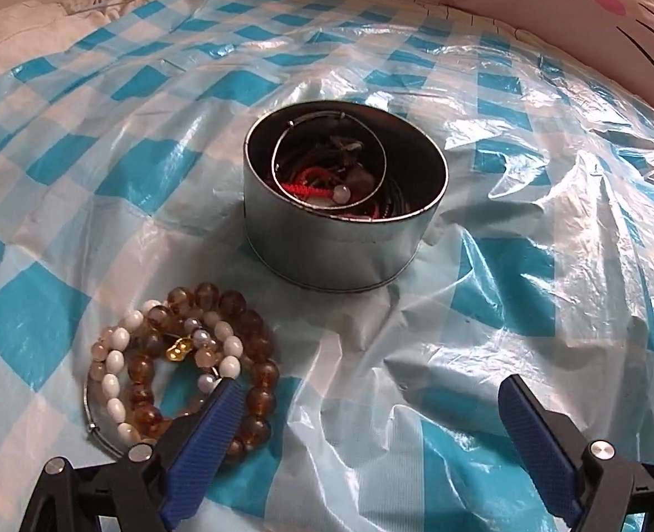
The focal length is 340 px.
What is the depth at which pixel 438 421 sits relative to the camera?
0.123 meters

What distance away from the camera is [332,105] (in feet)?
0.595

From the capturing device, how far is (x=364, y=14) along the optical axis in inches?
20.00

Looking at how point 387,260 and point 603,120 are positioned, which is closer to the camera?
point 387,260

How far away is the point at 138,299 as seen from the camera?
0.468 feet

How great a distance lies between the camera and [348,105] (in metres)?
0.183

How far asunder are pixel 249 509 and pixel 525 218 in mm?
195

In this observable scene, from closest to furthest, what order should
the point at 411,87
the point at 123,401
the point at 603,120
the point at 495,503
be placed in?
the point at 495,503
the point at 123,401
the point at 411,87
the point at 603,120

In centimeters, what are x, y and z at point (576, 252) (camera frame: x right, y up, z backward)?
(13.6, 1.0, -15.3)

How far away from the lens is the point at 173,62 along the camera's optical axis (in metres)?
0.290

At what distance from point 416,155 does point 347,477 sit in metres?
0.156

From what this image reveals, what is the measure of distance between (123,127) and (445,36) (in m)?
0.526

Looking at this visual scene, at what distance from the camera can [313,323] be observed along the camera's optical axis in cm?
14.9

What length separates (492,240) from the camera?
17.3cm

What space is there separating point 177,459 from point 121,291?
0.103 meters

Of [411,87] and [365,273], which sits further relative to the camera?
[411,87]

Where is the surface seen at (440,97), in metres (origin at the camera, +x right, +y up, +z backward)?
(0.100, 0.158, -0.277)
